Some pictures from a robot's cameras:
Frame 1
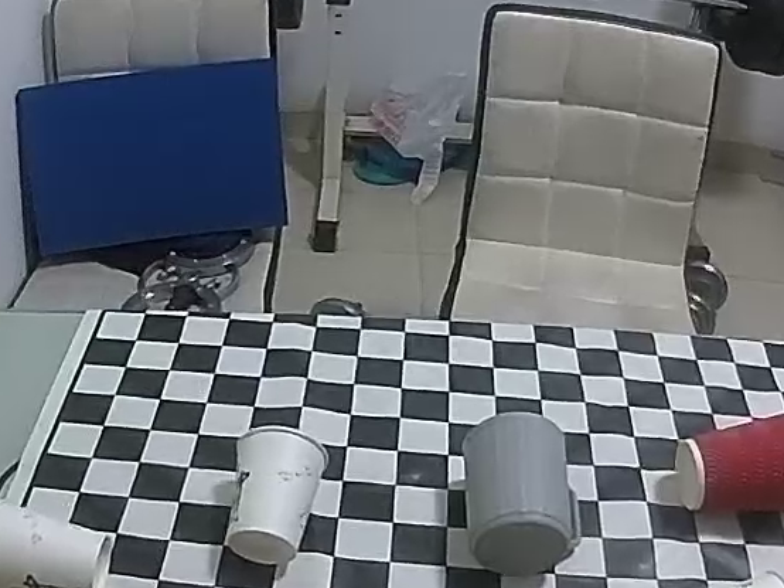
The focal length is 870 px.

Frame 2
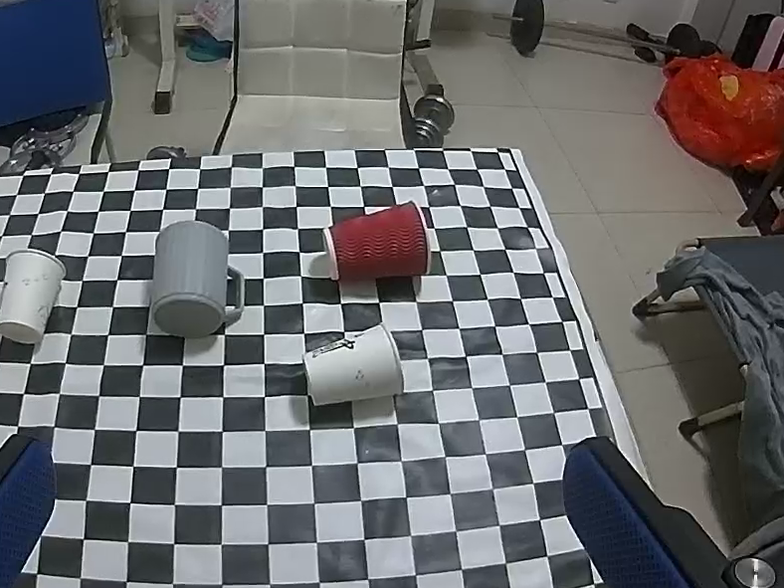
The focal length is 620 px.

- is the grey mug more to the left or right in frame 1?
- right
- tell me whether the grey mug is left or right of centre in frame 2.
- left
